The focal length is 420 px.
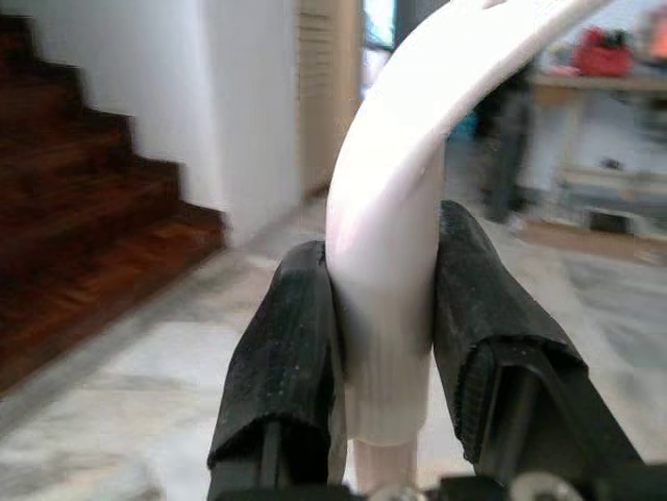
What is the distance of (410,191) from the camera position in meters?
0.065

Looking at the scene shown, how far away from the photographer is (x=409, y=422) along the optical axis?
9.8 centimetres

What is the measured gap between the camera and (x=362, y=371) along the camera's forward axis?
8.3cm

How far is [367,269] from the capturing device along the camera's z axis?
0.233 ft

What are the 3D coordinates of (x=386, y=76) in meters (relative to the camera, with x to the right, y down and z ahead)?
(0.008, -0.025, 0.063)

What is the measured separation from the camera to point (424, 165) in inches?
2.48

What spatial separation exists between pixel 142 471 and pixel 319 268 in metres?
1.023

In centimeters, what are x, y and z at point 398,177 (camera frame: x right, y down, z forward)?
(1.0, -1.0, 6.3)

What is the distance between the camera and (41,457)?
906 mm

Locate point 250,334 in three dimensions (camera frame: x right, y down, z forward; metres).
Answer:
(-0.013, 0.014, 0.067)

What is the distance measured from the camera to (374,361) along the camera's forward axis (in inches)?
3.19

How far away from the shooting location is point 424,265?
73 millimetres

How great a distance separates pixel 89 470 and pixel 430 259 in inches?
42.55

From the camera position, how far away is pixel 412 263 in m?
0.071
